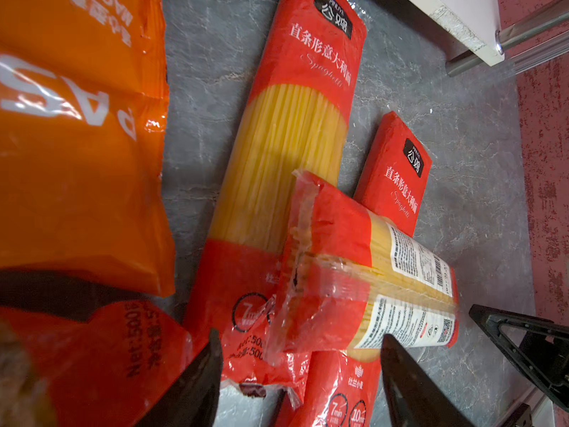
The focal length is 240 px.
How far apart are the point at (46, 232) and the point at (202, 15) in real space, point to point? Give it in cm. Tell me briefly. About 15.3 centimetres, straight-line.
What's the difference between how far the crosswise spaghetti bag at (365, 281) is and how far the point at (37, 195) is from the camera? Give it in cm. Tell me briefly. 4.7 centimetres, approximately.
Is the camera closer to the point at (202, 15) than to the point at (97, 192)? No.
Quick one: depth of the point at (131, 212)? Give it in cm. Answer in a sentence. It's 10.3 centimetres away.
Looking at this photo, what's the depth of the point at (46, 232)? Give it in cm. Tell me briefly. About 8.4 centimetres.
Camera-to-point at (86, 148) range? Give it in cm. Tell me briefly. Around 9.3 centimetres.
